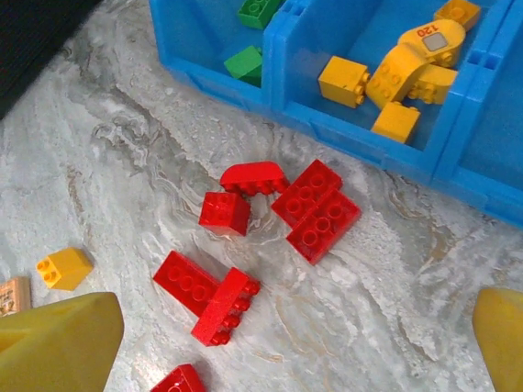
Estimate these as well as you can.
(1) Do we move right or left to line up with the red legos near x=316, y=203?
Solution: Right
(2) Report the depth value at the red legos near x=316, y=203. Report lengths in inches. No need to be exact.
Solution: About 13 inches
